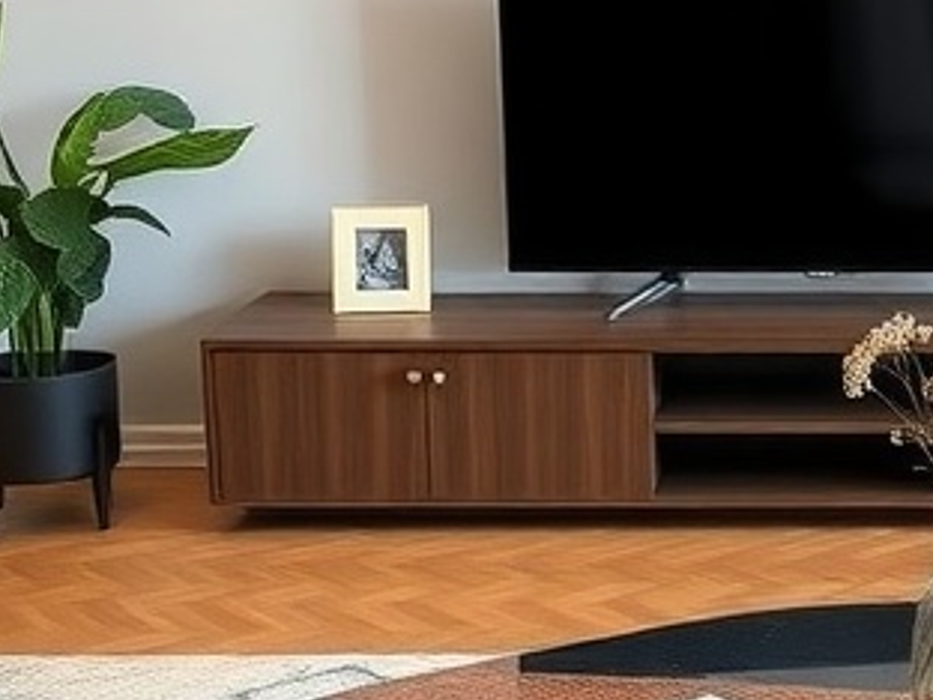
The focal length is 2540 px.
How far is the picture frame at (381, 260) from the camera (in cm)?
529.3
